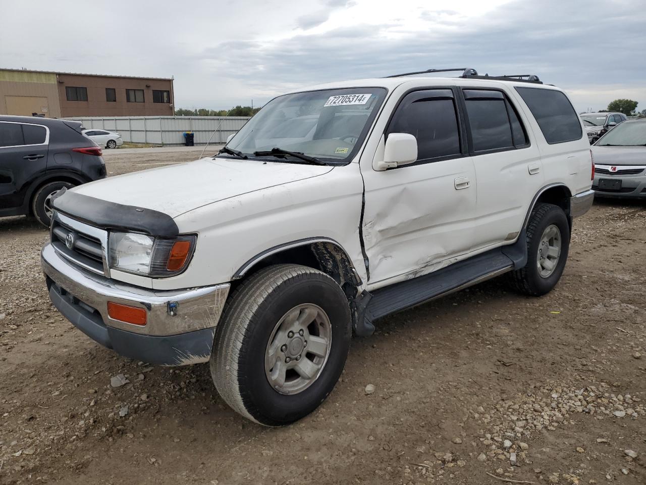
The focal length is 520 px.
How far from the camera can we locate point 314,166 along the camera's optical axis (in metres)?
3.23

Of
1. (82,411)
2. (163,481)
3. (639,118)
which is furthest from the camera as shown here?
(639,118)

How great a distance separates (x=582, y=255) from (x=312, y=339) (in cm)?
483

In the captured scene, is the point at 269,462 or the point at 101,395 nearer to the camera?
the point at 269,462

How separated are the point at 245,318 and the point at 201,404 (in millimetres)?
943

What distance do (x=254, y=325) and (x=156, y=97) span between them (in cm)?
5537

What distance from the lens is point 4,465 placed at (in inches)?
104

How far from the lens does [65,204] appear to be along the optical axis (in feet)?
10.1

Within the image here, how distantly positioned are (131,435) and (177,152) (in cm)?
2467

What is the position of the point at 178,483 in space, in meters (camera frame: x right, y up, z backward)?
(-0.71, -1.18, -2.54)

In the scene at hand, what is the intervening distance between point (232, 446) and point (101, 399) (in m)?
1.02

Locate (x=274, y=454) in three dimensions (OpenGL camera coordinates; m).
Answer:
(-0.26, -1.12, -2.74)

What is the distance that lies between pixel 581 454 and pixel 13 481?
113 inches

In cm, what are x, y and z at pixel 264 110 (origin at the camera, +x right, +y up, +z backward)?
(-50, 112, -438)

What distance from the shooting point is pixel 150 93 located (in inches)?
2074

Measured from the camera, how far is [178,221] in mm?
2451

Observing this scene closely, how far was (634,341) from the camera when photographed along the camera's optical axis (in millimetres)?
4016

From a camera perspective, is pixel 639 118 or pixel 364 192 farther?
pixel 639 118

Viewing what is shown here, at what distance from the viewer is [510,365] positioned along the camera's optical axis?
3.67m

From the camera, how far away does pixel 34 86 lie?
47.0 m

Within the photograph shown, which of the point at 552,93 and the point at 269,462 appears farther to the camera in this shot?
the point at 552,93

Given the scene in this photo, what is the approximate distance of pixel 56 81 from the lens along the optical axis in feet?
157

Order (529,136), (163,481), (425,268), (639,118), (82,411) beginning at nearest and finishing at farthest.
1. (163,481)
2. (82,411)
3. (425,268)
4. (529,136)
5. (639,118)
